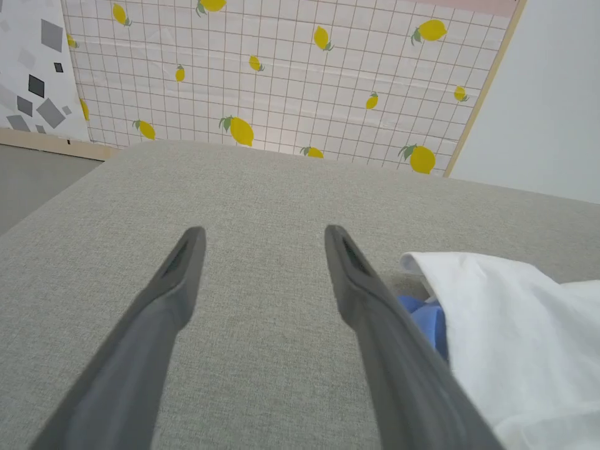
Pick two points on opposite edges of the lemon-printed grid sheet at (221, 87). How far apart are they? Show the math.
Actual size ≈ 126.7 cm
Opposite edges: (79, 87), (482, 87)
Apparent size = 482 − 79 = 403 px
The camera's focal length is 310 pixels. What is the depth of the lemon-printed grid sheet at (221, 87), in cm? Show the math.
Distance = focal length × actual size / apparent size = 310 × 126.7 / 403 = 97.5 cm
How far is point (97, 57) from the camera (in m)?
0.977
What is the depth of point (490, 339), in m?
0.198
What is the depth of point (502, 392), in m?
0.183
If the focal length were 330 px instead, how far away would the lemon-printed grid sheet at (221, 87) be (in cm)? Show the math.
Distance = focal length × actual size / apparent size = 330 × 126.7 / 403 = 103.7 cm
